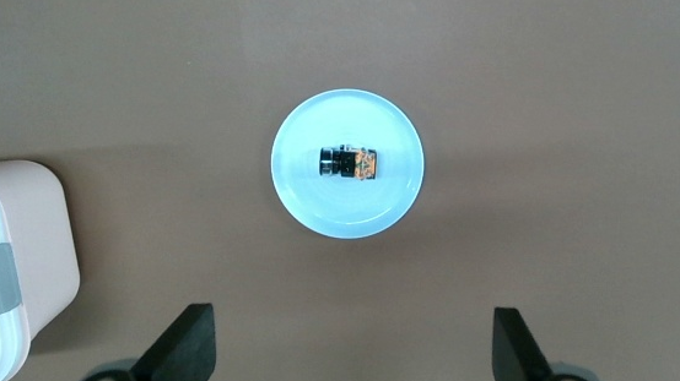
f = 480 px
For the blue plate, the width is 0.183 m.
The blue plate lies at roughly 0.595 m from the camera.
